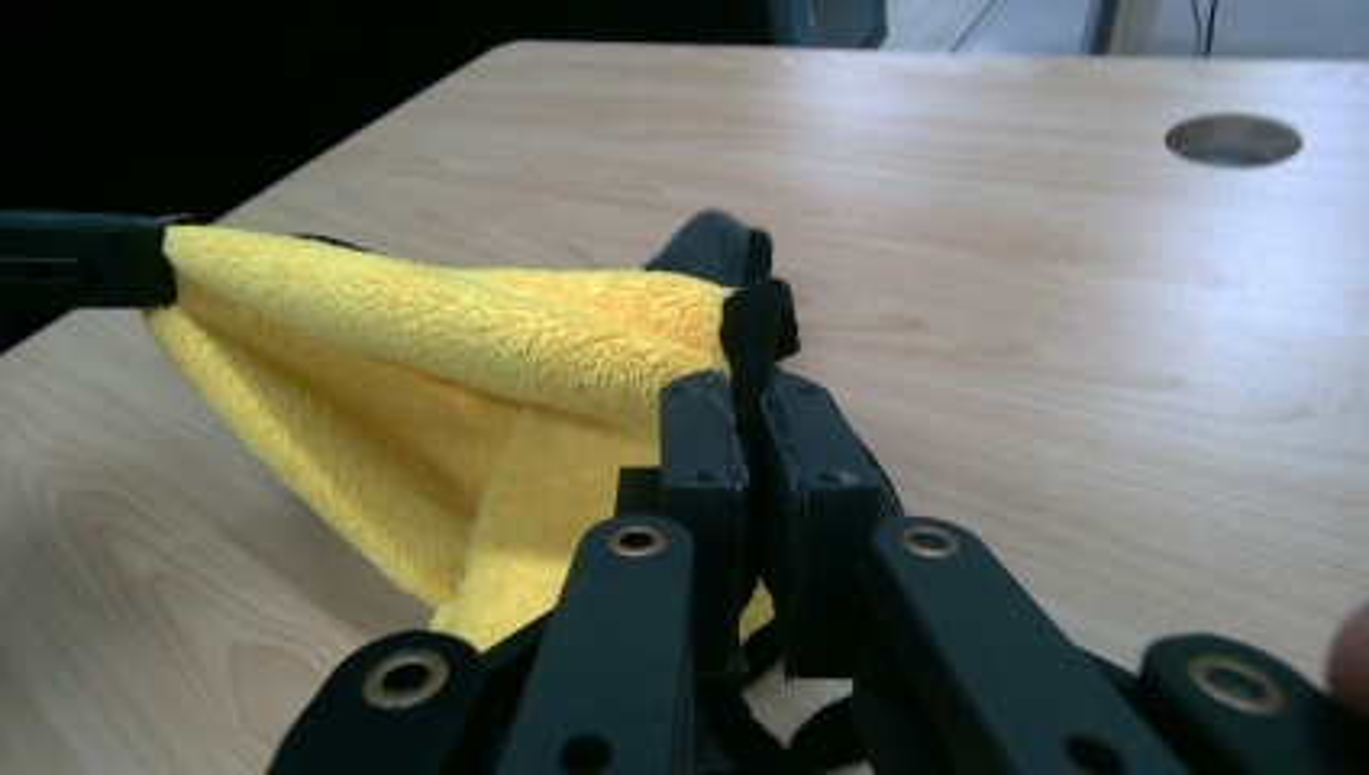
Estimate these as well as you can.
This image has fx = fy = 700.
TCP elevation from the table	106 mm.
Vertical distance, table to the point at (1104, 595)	0 mm.
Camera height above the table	190 mm.
